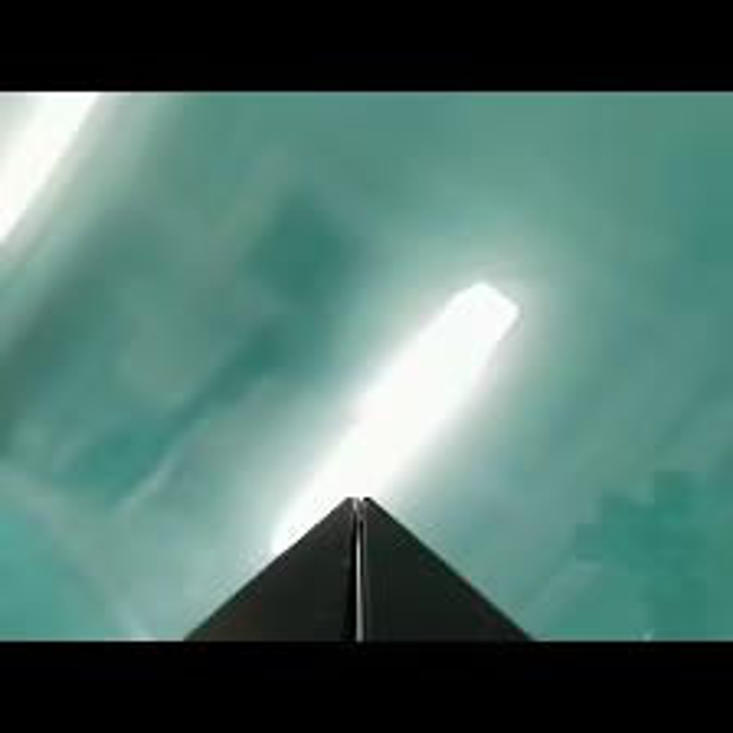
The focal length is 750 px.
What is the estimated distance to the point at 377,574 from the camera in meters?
0.13

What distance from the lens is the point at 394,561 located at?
0.427ft

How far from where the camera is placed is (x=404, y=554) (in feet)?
0.44

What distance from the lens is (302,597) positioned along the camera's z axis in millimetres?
116

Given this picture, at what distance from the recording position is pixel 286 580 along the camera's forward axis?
0.12m

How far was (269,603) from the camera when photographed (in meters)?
0.12

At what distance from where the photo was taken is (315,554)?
0.13 meters
